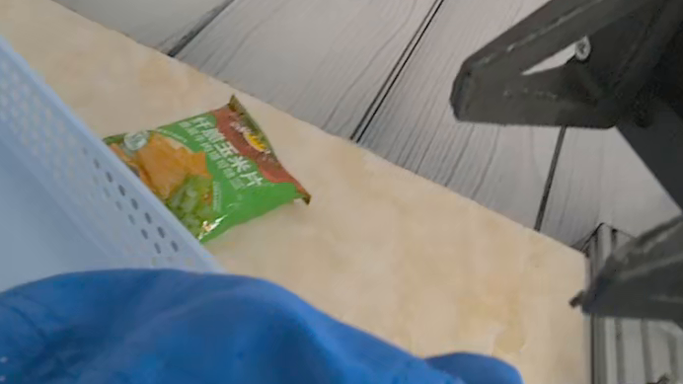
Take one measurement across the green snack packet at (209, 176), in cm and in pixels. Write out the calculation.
Physical size ≈ 10.0 cm
Edges: (188, 118), (229, 228)
Size in pixels = √((229 − 188)² + (228 − 118)²) = 117 px
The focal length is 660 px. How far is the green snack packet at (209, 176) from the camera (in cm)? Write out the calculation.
Depth = focal length × physical size ÷ size in pixels = 660 × 10.0 ÷ 117 = 56.4 cm
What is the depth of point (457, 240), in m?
0.65
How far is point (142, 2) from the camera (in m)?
0.71
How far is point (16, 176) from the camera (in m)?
0.51
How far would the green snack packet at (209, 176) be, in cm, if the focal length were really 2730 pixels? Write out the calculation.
Depth = focal length × physical size ÷ size in pixels = 2730 × 10.0 ÷ 117 = 233.3 cm
